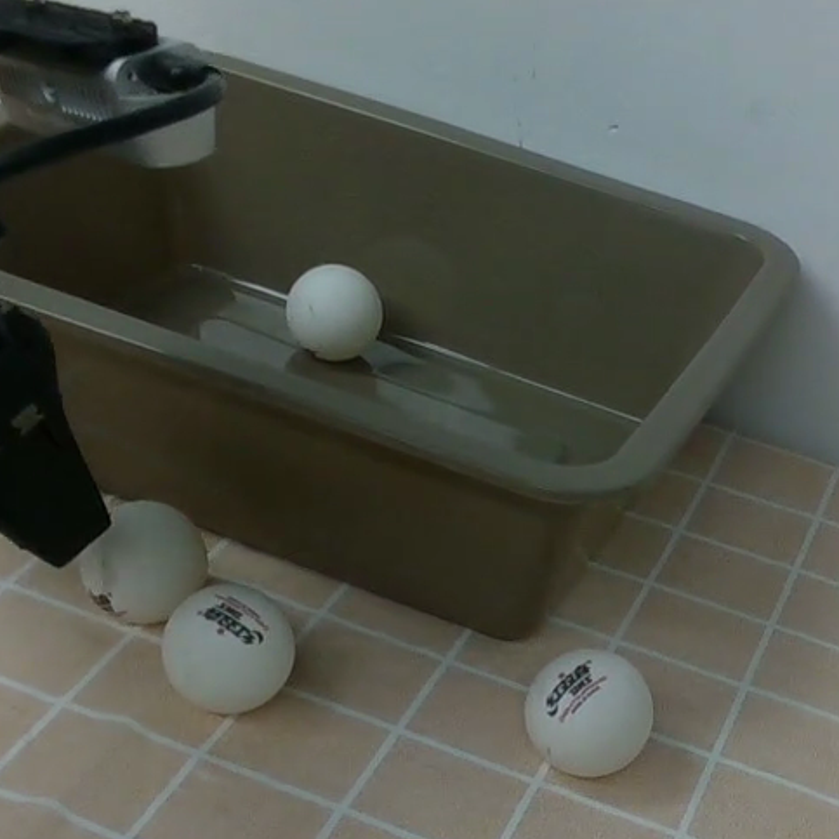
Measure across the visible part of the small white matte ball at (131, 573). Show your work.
Actual span: about 3.9 cm
Edge pixels: (99, 606), (186, 519)
Span in pixels = sqrt((186 - 99)^2 + (606 - 519)^2) = 123 px
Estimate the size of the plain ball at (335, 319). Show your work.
Actual span: about 3.9 cm
Edge pixels: (335, 264), (335, 360)
Span in pixels = 360 - 264 = 96 px
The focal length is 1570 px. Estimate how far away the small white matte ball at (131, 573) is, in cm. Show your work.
Distance = focal length * actual span / span in pixels = 1570 * 3.9 / 123 = 49.8 cm
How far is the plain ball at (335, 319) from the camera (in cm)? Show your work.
Distance = focal length * actual span / span in pixels = 1570 * 3.9 / 96 = 63.8 cm
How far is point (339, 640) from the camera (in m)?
0.533
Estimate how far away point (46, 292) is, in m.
0.509
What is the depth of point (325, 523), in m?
0.533
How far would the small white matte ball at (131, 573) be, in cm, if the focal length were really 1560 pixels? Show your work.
Distance = focal length * actual span / span in pixels = 1560 * 3.9 / 123 = 49.5 cm
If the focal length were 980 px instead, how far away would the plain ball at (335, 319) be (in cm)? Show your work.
Distance = focal length * actual span / span in pixels = 980 * 3.9 / 96 = 39.8 cm
